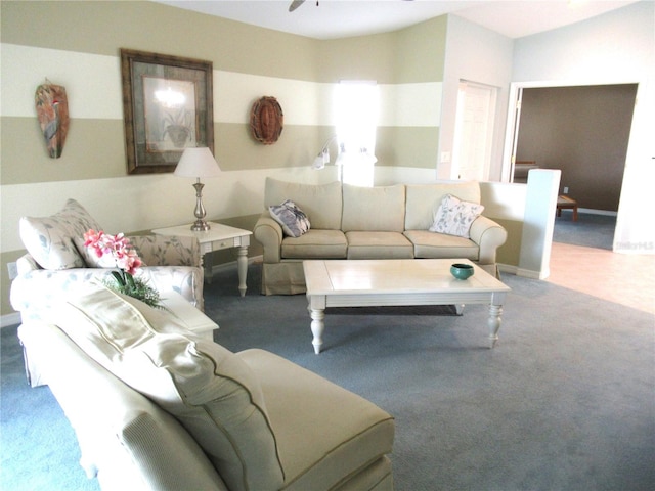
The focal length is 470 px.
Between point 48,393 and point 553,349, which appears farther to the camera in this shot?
point 553,349

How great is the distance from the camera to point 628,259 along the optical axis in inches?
220

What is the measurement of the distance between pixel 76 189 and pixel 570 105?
26.6 feet

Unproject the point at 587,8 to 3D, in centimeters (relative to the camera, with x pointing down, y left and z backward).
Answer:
(-265, -291, -521)

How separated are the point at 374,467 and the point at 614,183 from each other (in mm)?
8221

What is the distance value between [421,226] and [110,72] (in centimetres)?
306

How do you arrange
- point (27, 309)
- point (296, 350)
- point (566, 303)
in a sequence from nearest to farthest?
point (27, 309) → point (296, 350) → point (566, 303)

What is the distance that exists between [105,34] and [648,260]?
20.2 ft

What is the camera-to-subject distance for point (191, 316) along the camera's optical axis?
2.28m

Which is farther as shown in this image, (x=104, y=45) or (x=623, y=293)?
(x=623, y=293)

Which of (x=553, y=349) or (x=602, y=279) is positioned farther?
(x=602, y=279)

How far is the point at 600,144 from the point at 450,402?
7.37 meters

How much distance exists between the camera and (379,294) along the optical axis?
2.96 metres

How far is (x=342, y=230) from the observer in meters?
4.63

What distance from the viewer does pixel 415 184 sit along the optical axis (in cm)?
513

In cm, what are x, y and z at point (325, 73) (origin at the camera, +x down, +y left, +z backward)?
(-202, 2, -547)

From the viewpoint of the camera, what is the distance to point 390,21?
5.01 meters

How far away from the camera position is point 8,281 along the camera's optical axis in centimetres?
336

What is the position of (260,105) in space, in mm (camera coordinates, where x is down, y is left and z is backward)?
(-1442, 692, -4809)

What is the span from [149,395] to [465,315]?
10.1 ft

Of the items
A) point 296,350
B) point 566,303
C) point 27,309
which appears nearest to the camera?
point 27,309

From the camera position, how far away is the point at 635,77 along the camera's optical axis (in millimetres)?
5426

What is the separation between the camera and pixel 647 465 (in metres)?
2.05
